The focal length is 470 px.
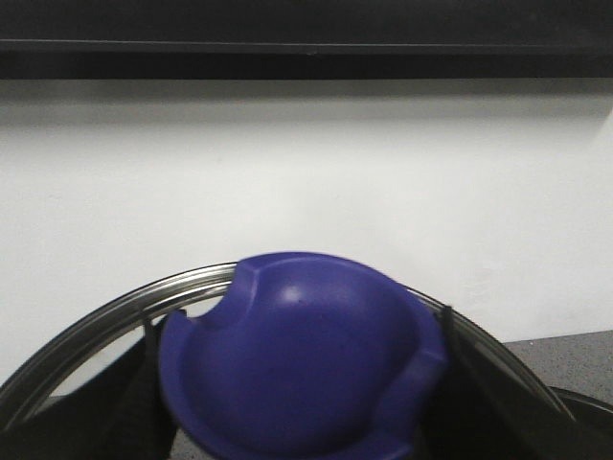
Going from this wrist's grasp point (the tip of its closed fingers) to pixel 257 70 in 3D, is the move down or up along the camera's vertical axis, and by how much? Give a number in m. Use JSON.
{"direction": "up", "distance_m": 0.121}

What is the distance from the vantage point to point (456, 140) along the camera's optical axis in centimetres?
41.8

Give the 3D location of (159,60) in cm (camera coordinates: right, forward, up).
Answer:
(-8.7, 27.9, 8.8)

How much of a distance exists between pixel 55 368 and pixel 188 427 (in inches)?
3.99

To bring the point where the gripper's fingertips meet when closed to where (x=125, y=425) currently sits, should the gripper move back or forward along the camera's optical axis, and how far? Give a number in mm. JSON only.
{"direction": "back", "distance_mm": 29}

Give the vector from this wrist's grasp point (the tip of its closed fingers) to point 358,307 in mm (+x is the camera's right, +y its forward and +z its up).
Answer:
(14, 6, 8)

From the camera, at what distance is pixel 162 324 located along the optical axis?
0.349 ft

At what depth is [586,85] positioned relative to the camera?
0.420 metres

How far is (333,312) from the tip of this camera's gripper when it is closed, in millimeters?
11

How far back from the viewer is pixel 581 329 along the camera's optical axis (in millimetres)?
548

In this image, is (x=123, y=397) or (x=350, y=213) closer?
(x=123, y=397)

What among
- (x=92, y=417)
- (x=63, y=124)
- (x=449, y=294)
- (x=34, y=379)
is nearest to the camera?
(x=92, y=417)

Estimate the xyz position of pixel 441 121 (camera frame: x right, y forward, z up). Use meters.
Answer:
(0.115, 0.408, 0.077)

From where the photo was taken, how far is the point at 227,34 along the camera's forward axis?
29.1cm

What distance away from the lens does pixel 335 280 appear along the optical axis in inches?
5.00

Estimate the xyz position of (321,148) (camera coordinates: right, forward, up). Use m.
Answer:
(0.012, 0.397, 0.053)

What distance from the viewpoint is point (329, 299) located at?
0.407 feet

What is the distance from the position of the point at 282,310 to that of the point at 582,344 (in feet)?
1.788

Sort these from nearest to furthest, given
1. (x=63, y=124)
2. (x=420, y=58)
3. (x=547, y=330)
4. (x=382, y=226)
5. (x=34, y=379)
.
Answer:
(x=34, y=379), (x=420, y=58), (x=63, y=124), (x=382, y=226), (x=547, y=330)

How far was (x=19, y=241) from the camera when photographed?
38.2cm

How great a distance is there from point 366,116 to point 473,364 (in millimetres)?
318

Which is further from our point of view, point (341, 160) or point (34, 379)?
point (341, 160)

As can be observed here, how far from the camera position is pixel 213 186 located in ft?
1.289

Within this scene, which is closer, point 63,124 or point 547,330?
point 63,124

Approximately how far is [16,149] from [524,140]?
41.9 cm

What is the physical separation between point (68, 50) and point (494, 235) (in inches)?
15.48
